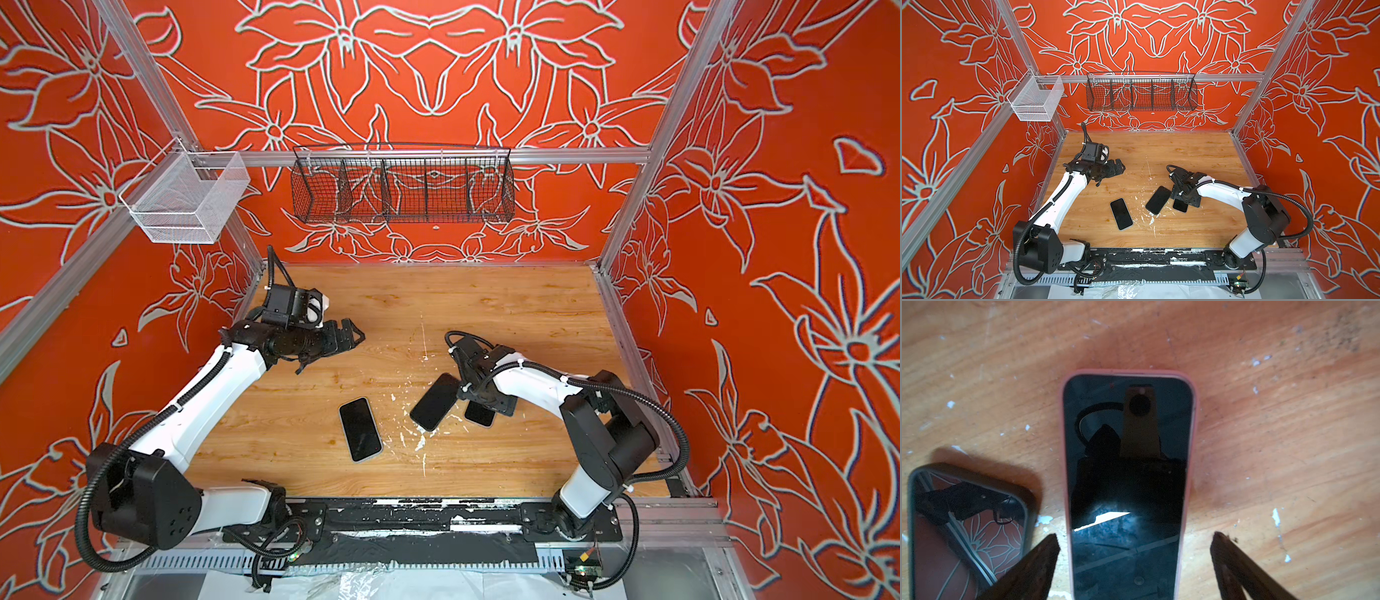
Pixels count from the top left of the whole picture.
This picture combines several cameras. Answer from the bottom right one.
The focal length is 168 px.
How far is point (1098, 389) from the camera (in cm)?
8.9
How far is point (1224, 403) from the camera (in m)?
0.100
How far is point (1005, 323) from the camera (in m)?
0.093
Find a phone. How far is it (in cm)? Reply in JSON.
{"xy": [1126, 456], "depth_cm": 9.7}
